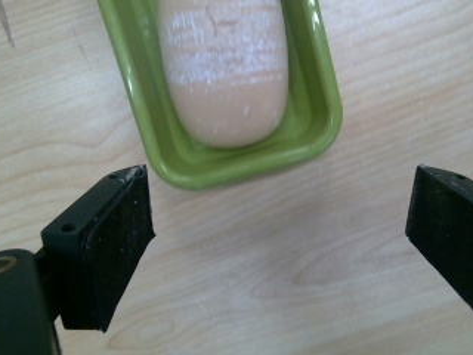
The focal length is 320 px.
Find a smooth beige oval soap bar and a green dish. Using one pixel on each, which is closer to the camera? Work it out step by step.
Smooth beige oval soap bar: at (222, 34), depth ~ 13.7 cm
Green dish: at (192, 166), depth ~ 15.9 cm
Depths: 13.7 < 15.9
Closer to the camera: smooth beige oval soap bar
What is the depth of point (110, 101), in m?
0.18
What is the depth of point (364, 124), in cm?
18.1
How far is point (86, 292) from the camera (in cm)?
6.8
